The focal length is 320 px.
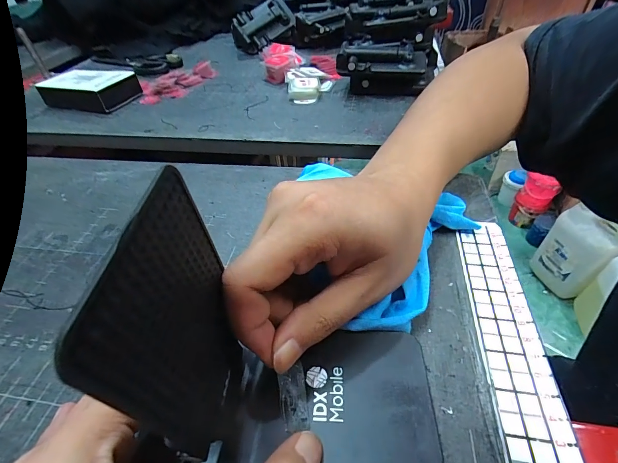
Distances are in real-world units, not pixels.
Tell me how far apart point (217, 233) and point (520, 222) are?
1424 mm

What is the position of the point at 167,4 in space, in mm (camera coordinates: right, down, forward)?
(-306, -491, 683)

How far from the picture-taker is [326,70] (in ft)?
1.515

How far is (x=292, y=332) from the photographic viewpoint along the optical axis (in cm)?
14.2

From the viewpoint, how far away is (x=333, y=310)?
0.149 metres

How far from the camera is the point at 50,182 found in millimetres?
319

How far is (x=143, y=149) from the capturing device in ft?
1.260

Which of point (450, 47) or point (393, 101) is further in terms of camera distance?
point (450, 47)

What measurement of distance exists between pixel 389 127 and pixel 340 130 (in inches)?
2.11

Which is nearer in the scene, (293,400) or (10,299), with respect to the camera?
(293,400)

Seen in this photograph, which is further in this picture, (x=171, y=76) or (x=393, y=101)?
(x=171, y=76)

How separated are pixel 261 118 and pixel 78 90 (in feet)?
0.798

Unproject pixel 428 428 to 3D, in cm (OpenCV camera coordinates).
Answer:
(5.4, 8.9, 14.2)

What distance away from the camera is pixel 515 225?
1319 mm

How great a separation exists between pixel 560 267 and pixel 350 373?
1.181m

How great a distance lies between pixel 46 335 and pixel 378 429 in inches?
8.00

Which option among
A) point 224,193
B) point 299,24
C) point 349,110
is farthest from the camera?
point 299,24

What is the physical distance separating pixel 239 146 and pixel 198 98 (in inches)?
5.64

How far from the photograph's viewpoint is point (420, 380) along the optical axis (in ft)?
0.516

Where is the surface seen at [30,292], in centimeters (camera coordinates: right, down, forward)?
(-19.5, 4.2, 22.2)

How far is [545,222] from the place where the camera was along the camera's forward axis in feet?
4.027

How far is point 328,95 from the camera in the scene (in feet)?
1.389

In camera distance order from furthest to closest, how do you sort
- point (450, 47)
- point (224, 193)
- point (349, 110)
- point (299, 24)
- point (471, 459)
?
point (450, 47) > point (299, 24) > point (349, 110) > point (224, 193) > point (471, 459)
